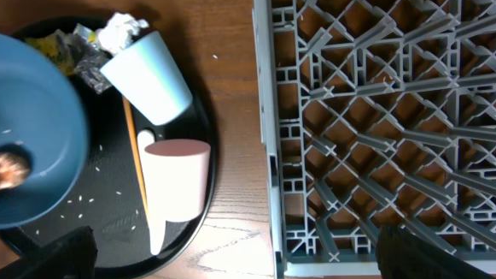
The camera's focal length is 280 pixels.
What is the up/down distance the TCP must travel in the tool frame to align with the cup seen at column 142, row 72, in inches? up by 0.8
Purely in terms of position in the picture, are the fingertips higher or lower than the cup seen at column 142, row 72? lower
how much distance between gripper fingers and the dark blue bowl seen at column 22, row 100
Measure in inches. 15.5
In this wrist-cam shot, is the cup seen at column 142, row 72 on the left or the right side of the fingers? left
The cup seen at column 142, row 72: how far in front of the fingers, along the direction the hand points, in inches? 9.1
